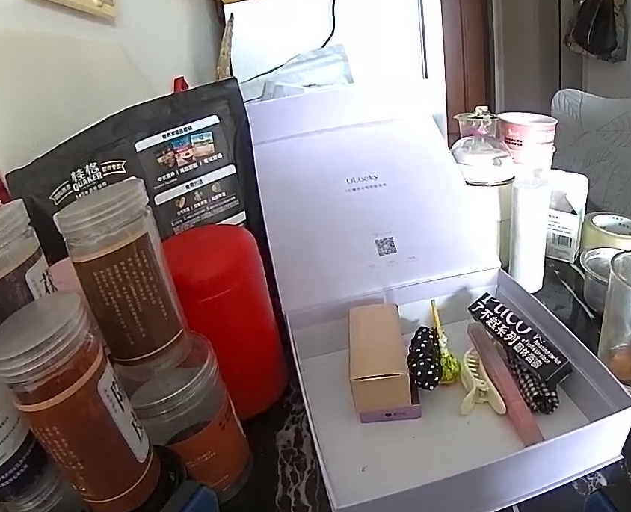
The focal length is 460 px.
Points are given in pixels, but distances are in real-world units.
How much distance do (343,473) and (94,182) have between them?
0.33m

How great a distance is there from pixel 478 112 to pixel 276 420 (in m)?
0.77

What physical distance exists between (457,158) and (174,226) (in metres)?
0.32

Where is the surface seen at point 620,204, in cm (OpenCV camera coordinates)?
(53.5, -12.0, 69.5)

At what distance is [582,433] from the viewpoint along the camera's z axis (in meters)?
0.24

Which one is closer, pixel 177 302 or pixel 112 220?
pixel 112 220

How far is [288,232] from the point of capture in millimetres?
469

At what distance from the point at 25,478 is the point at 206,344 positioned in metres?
0.15

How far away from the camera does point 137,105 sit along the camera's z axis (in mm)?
397

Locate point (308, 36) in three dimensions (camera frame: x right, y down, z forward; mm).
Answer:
(-36, -525, 1006)

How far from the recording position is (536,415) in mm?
323

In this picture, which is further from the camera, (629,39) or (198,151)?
(629,39)

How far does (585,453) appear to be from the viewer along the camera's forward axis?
9.95 inches

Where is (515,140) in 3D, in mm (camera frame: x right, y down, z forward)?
(268, -172, 586)

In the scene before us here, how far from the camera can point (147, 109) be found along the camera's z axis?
1.324 feet

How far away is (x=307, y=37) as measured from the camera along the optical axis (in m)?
1.01

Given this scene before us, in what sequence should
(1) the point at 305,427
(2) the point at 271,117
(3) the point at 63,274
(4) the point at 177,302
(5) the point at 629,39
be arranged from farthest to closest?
(5) the point at 629,39 → (2) the point at 271,117 → (1) the point at 305,427 → (3) the point at 63,274 → (4) the point at 177,302

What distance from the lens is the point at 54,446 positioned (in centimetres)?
19.5

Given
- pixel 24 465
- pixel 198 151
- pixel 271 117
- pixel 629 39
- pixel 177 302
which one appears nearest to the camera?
pixel 24 465

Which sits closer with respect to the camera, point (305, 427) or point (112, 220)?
point (112, 220)

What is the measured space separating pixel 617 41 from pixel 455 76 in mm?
2071

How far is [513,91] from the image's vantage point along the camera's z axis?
328.3 centimetres

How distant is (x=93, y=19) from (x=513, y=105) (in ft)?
11.47
